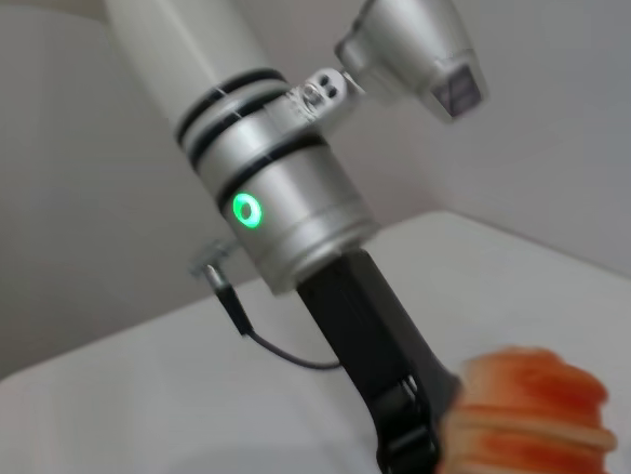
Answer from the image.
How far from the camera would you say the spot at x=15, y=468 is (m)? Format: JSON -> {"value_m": 0.552}
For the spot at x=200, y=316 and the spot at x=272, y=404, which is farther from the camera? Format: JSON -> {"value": "spot at x=200, y=316"}
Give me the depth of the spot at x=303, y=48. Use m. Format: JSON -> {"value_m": 1.005}
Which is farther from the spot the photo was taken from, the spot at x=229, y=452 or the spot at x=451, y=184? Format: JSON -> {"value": "spot at x=451, y=184"}
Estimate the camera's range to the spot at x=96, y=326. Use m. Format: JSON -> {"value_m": 1.375}
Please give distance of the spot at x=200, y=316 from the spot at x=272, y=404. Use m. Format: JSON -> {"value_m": 0.220}
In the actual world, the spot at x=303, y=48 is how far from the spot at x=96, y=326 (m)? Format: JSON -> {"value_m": 0.745}
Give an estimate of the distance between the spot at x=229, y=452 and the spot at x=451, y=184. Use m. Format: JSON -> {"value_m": 0.446}
